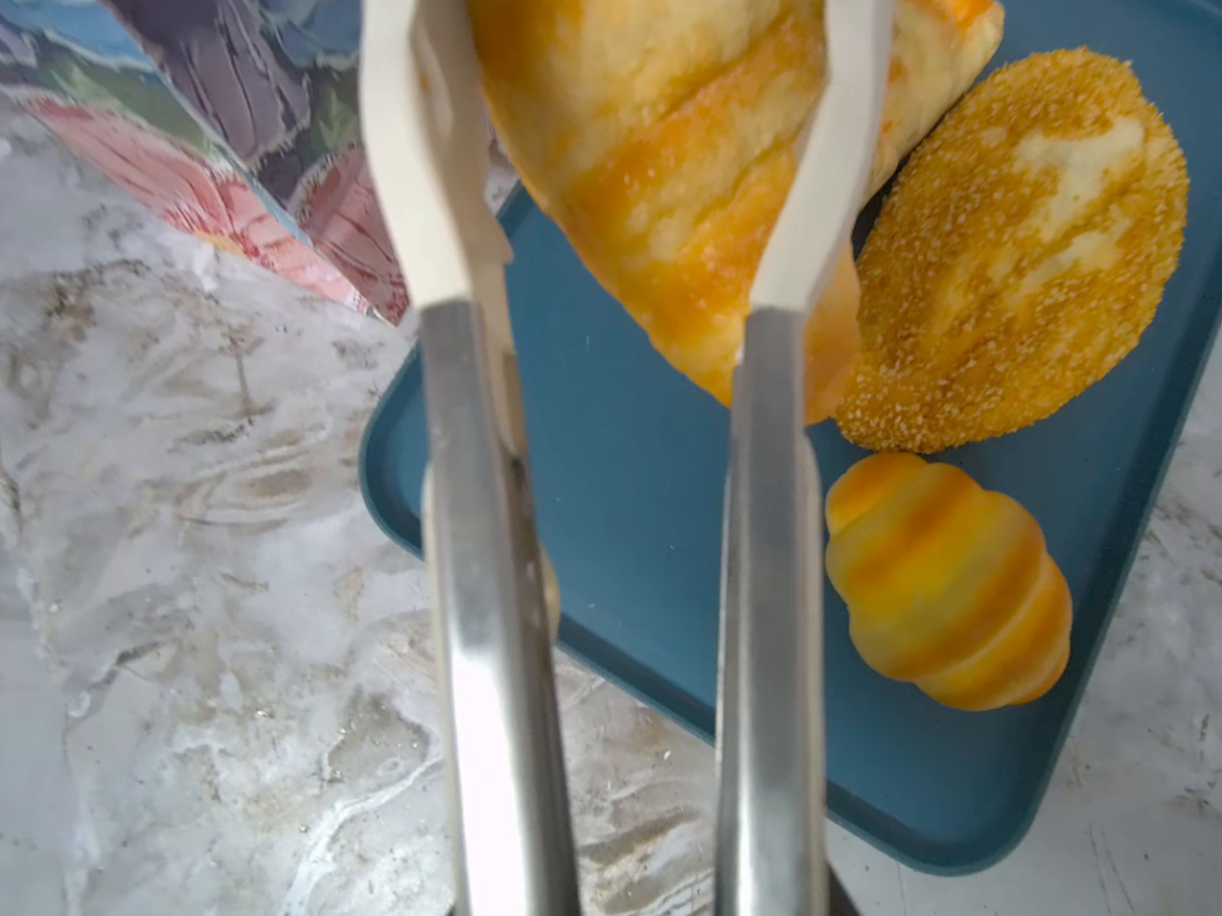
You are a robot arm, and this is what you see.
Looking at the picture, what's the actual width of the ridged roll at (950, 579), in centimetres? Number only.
6.3

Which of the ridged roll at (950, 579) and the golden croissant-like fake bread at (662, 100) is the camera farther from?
ridged roll

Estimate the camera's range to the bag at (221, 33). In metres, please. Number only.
0.150

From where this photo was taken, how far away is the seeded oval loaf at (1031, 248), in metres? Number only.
0.207

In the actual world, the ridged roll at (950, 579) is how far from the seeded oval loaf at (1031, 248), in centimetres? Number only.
10.3

